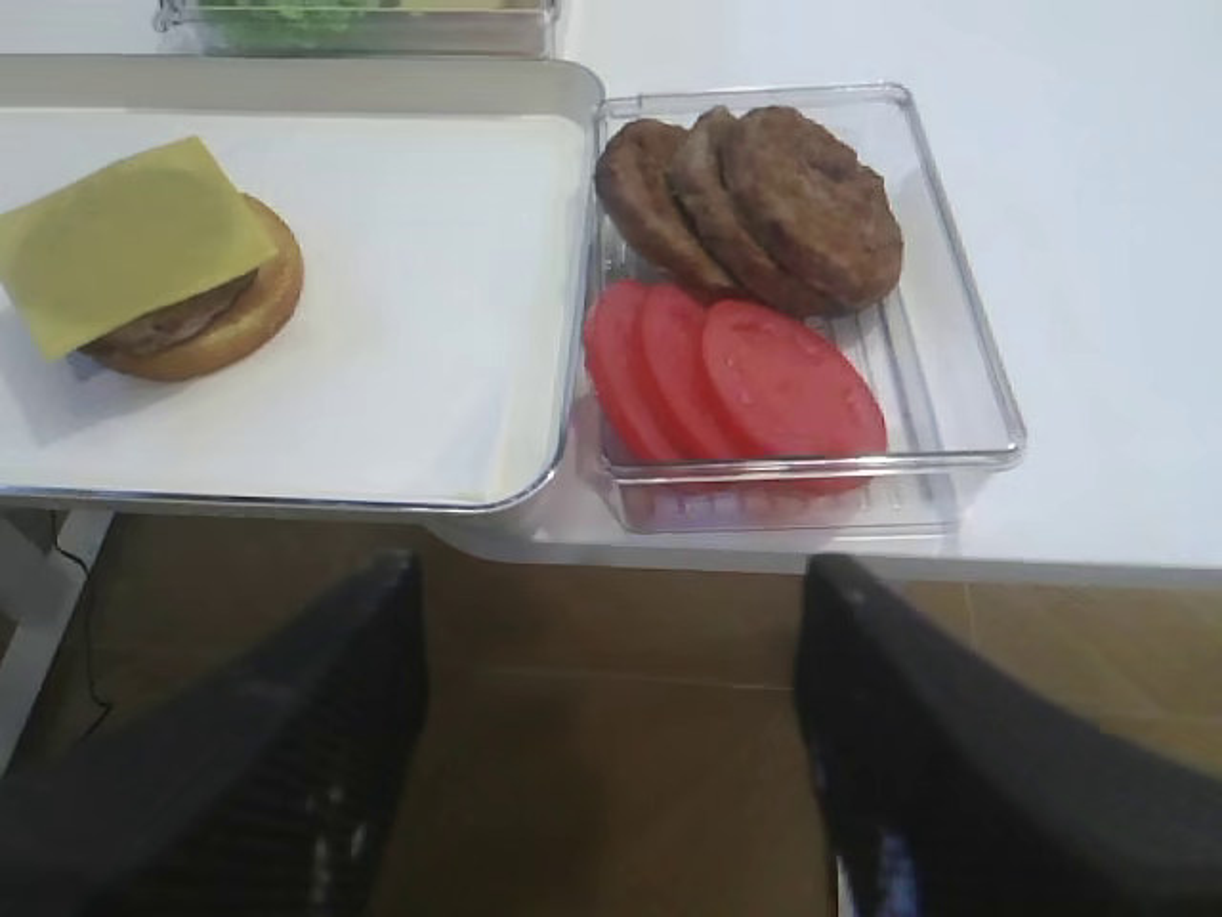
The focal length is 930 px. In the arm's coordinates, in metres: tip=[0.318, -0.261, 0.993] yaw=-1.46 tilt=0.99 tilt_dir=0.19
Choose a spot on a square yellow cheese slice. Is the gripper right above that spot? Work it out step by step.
Square yellow cheese slice: pixel (128, 237)
Going straight down, the gripper lands at: (678, 869)
Offset right in the picture ≈ -0.202 m
Offset up in the picture ≈ 0.219 m
Picture right, in the arm's axes = (cos(yaw), sin(yaw)) = (cos(-1.46), sin(-1.46)) = (0.111, -0.994)
Picture up, in the arm's axes = (-sin(yaw), cos(yaw)) = (0.994, 0.111)
Move = offset right · picture right + offset up · picture up = -0.202 · (0.111, -0.994) + 0.219 · (0.994, 0.111) = (0.195, 0.225) m
Goal = tip + move = (0.318, -0.261) + (0.195, 0.225) = (0.513, -0.036) m
Length of the move = √(0.195² + 0.225²) = 0.298 m
Lined up (within 0.02 m)? 0.298 ≥ 0.02, so no
